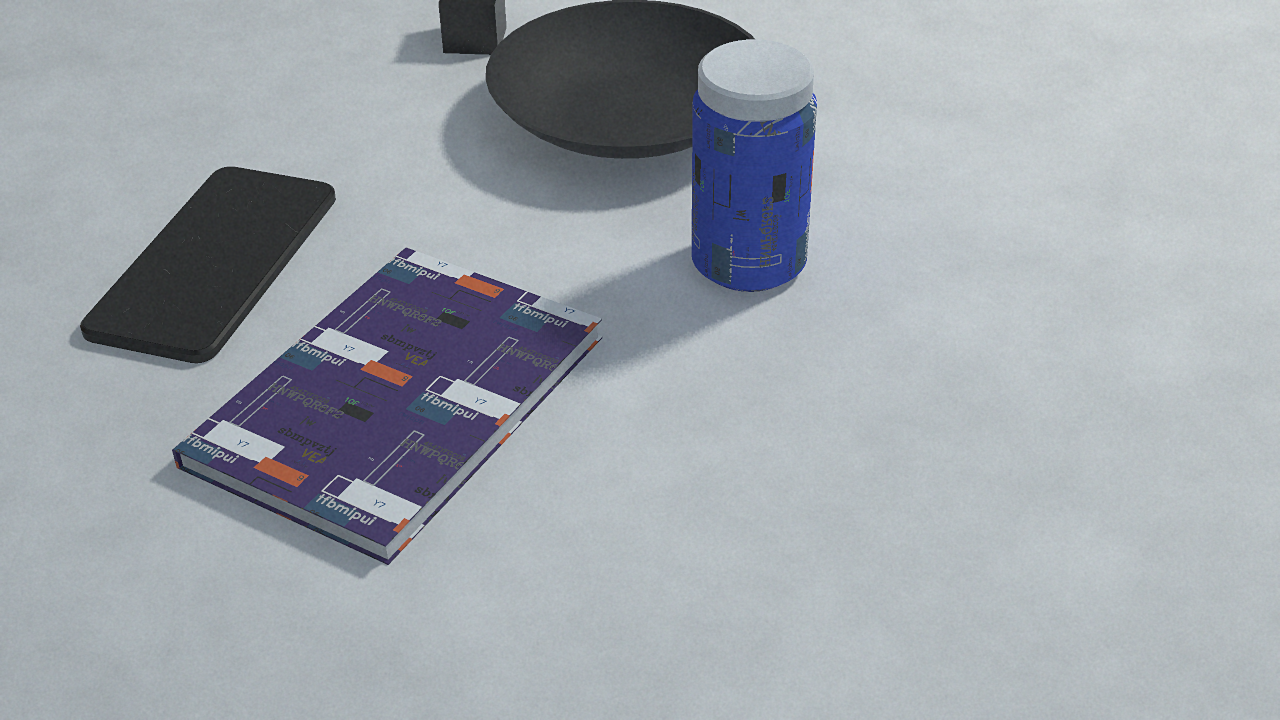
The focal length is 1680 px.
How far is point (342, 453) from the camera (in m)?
0.773
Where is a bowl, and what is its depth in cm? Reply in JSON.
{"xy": [608, 75], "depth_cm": 104.3}
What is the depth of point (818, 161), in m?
0.974
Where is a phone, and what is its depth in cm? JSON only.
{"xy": [209, 265], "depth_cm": 89.2}
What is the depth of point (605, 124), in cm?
100.0
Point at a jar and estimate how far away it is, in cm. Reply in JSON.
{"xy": [752, 164], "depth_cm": 82.3}
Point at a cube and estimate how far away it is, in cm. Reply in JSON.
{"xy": [472, 25], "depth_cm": 106.0}
